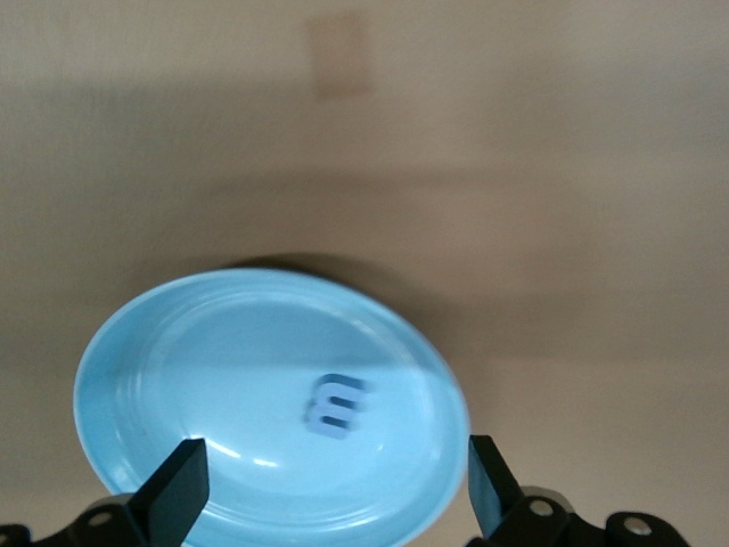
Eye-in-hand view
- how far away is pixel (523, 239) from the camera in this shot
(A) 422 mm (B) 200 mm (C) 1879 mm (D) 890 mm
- B
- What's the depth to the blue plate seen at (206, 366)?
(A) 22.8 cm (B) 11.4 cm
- A
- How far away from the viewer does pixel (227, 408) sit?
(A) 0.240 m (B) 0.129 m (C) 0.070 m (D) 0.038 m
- A
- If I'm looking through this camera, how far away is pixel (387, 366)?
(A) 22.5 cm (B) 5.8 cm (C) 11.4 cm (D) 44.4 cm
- A
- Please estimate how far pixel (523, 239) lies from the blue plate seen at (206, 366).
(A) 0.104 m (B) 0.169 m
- B
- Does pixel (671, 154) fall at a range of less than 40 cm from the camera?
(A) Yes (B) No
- A
